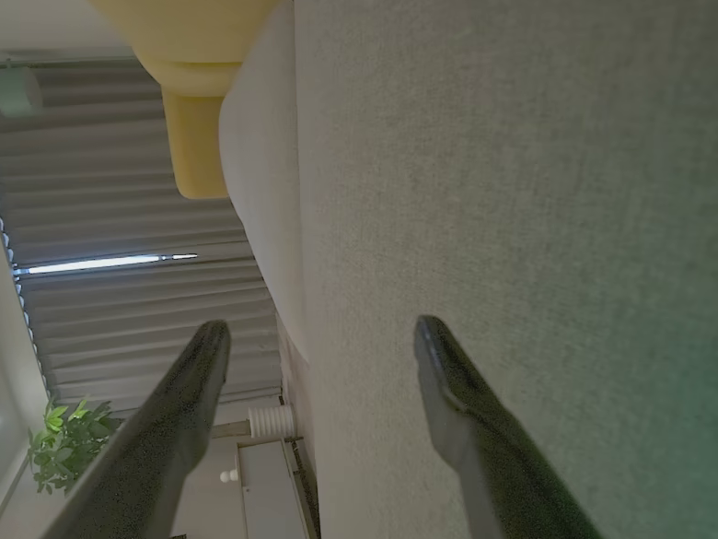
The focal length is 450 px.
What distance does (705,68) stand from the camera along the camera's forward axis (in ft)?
0.274

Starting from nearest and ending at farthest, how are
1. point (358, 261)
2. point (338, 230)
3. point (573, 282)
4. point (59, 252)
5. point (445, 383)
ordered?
point (445, 383) → point (573, 282) → point (358, 261) → point (338, 230) → point (59, 252)

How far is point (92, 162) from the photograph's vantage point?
3249 mm

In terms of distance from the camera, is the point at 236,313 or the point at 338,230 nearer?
the point at 338,230

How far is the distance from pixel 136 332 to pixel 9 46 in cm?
220.0

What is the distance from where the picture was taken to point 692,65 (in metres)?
0.085

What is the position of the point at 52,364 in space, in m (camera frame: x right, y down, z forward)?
(-2.575, 0.795, 3.544)

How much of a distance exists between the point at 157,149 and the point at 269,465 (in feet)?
8.019

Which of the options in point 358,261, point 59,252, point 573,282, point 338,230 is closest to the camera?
point 573,282

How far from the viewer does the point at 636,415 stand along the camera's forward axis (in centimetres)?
10.2

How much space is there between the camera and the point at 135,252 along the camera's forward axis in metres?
3.508

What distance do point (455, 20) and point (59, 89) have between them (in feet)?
12.571

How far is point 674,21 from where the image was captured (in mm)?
87

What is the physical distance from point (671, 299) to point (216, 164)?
281.5cm

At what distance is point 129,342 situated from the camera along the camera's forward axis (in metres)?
3.684

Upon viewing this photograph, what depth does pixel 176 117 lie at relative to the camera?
8.411ft

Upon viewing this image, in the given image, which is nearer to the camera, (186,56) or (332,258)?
(332,258)

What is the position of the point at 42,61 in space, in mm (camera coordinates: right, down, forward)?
(-2153, -1427, 2951)

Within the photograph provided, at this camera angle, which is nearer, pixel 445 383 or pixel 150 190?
pixel 445 383

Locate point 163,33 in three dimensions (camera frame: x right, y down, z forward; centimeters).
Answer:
(-43.8, -52.8, 100.4)

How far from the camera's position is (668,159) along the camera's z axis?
91 mm

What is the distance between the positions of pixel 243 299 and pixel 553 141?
3.913 m

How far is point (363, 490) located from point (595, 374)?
0.639 feet
